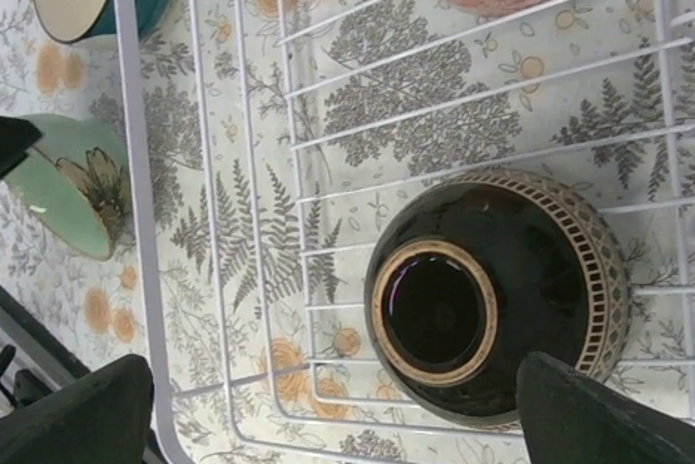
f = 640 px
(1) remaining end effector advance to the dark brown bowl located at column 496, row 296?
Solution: 59 millimeters
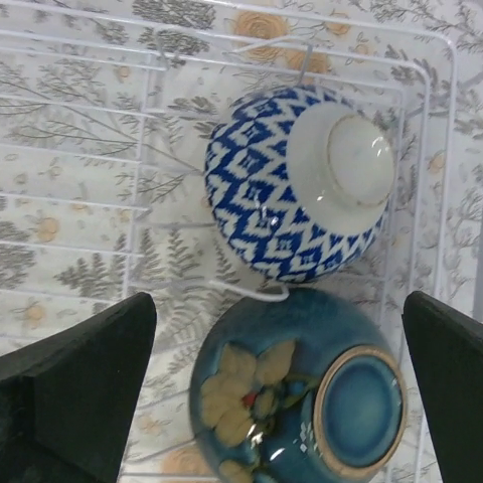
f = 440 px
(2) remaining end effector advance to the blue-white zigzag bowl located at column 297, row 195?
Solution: 68 millimeters
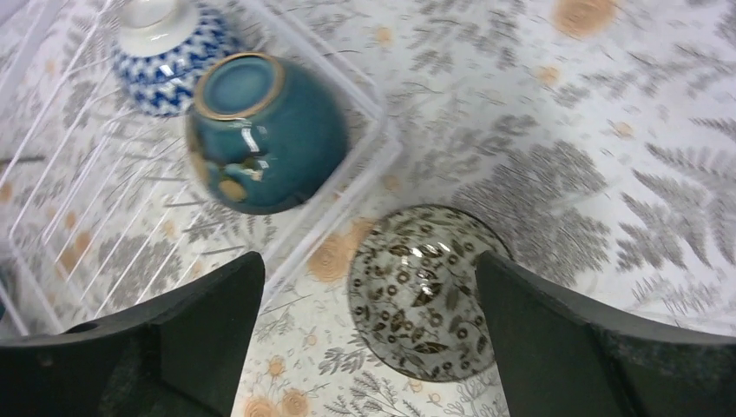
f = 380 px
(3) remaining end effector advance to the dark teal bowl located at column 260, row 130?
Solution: 106 millimeters
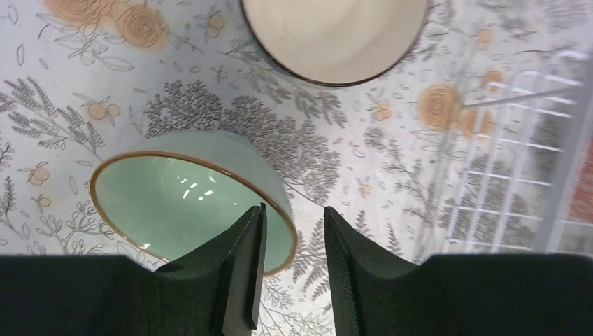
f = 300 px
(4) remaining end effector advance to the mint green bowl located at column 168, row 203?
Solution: 40 millimeters
